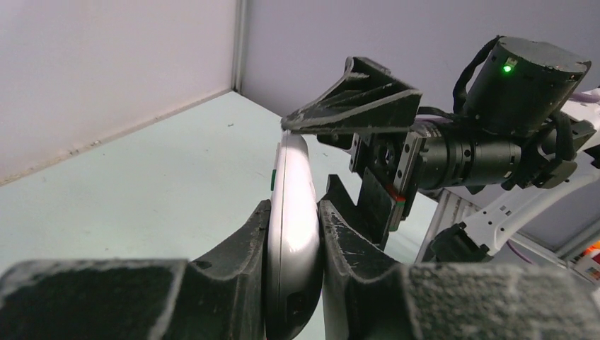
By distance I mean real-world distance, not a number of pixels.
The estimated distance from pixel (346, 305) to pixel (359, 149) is 22.1 centimeters.
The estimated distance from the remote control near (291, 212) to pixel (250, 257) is 3.1 centimeters.
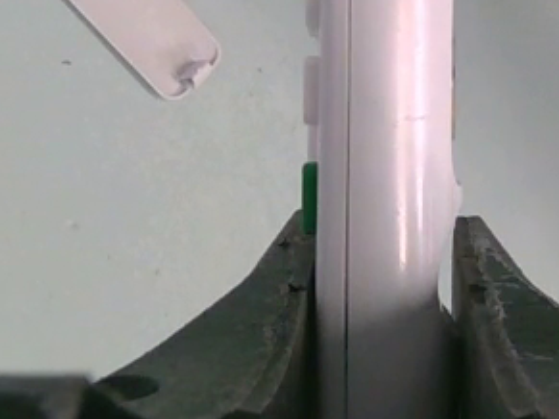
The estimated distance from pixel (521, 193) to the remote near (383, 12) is 26.7 centimeters.
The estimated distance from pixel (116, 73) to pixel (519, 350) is 21.1 centimeters.
